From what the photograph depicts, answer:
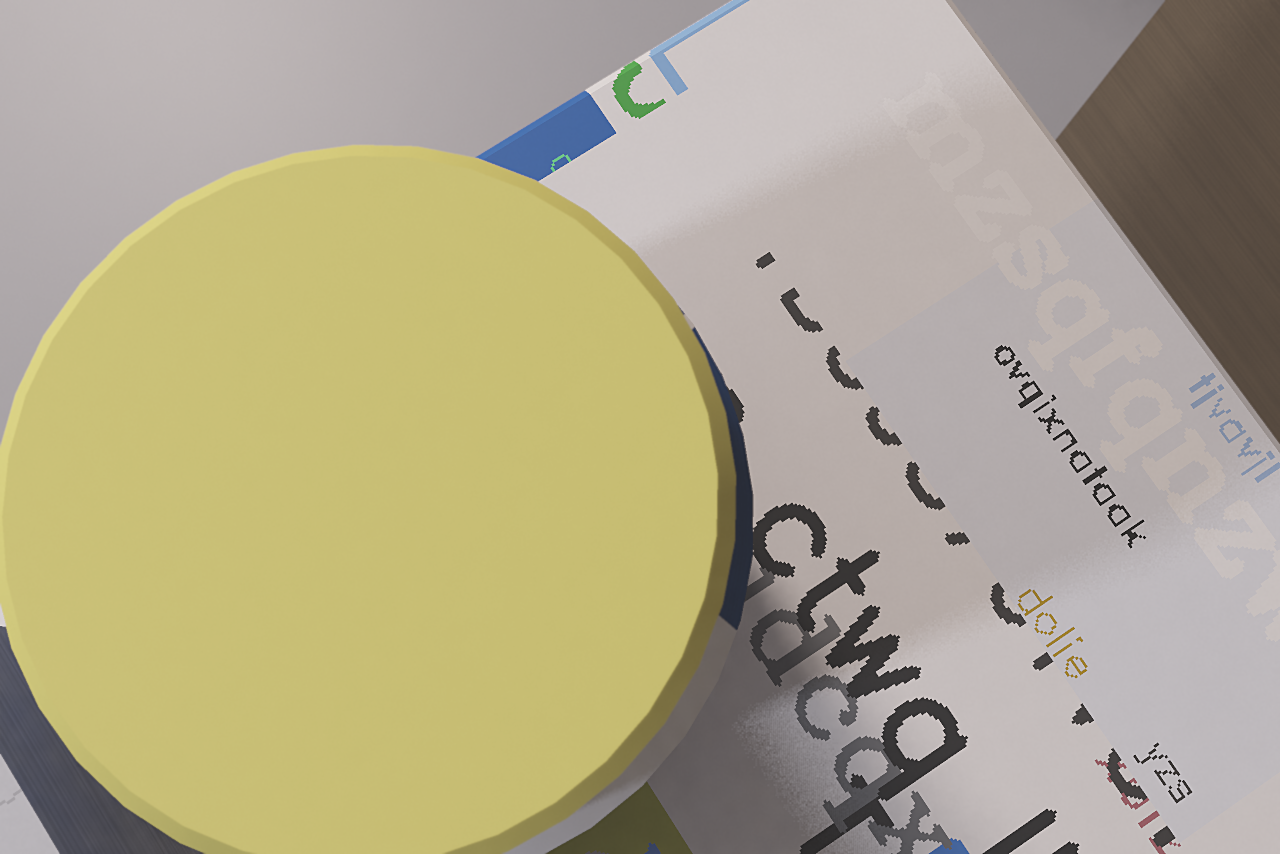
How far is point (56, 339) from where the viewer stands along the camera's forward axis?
14.5 centimetres

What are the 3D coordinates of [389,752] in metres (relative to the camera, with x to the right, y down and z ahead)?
(-0.024, 0.032, 0.138)

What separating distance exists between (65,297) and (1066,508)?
849 mm

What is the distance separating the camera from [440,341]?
14.5cm

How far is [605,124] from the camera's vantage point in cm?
26.8

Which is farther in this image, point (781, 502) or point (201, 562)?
point (781, 502)

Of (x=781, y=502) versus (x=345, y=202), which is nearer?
(x=345, y=202)

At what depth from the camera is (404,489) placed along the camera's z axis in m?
0.142

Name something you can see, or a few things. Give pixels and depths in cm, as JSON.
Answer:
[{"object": "jar", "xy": [373, 513], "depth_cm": 14.2}]

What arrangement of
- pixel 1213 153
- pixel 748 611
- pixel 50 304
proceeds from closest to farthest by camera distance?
pixel 748 611, pixel 1213 153, pixel 50 304

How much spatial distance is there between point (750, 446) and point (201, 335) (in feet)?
0.429

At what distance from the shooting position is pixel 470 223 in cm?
14.7

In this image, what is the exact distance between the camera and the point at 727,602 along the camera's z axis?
0.519ft

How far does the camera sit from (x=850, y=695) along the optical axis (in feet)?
0.819

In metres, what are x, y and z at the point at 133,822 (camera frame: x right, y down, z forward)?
(-0.072, 0.056, 0.200)

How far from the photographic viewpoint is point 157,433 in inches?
5.63

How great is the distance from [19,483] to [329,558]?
0.032m

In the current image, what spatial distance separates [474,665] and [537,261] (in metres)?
0.042
